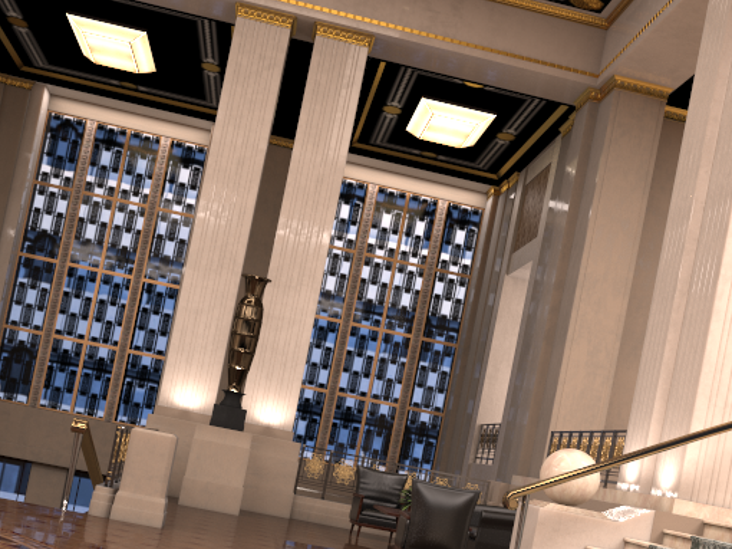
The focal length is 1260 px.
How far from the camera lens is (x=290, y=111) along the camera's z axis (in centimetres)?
2157

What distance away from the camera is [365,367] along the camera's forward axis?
23.8m

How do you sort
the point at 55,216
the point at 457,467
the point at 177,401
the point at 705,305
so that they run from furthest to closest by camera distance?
1. the point at 55,216
2. the point at 457,467
3. the point at 177,401
4. the point at 705,305

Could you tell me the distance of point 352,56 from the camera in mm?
16926

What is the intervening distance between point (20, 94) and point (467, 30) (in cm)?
974

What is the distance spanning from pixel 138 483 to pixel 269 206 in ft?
42.3

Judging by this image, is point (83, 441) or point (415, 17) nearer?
point (83, 441)

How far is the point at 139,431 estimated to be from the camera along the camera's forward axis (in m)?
10.9

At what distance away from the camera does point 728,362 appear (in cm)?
1024

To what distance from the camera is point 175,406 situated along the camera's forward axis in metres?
16.1

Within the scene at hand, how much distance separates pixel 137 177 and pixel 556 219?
9343mm

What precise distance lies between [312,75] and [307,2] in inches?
35.8

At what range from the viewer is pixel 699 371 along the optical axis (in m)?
10.2

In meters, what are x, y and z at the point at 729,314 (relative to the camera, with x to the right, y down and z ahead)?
(2.98, 0.32, 10.29)

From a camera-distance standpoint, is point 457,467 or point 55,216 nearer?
point 457,467

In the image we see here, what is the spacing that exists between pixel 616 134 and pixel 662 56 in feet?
4.19

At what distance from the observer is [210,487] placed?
47.4 ft

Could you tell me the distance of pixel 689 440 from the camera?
9.45m

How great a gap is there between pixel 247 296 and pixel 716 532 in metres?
6.99

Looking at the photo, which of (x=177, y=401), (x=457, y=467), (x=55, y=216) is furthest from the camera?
(x=55, y=216)

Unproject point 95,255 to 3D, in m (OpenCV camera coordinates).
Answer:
(-4.95, -0.32, 23.61)

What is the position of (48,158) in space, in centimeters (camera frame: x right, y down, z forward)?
(-579, -206, 2377)

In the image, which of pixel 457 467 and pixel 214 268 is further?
pixel 457 467
